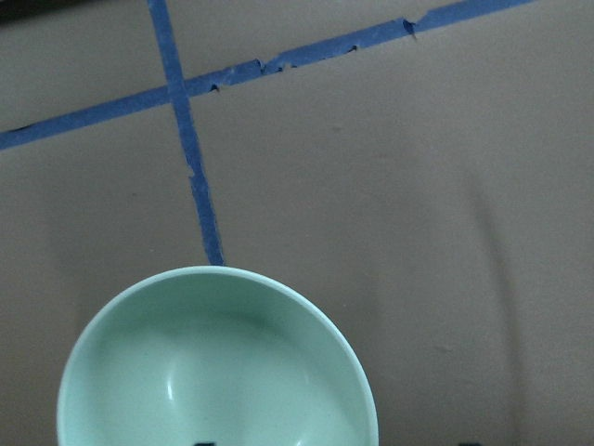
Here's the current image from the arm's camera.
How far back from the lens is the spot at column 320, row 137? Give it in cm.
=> 22.5 cm
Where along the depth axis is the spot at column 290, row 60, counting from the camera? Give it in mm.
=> 227 mm
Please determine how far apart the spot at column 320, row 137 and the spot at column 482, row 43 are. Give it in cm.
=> 9.3 cm
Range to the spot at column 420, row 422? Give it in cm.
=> 21.9 cm
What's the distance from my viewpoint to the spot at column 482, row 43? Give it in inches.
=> 8.5 in
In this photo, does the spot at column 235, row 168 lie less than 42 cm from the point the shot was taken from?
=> yes
